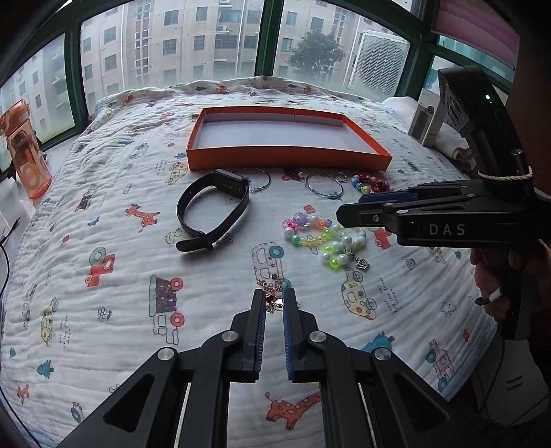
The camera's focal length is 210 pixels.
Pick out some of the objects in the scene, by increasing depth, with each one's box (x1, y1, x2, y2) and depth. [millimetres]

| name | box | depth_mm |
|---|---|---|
| colorful beaded bracelet | [282, 212, 369, 269] | 186 |
| black fitness band | [176, 169, 249, 252] | 209 |
| orange box lid | [187, 106, 392, 171] | 316 |
| white box | [408, 89, 446, 147] | 410 |

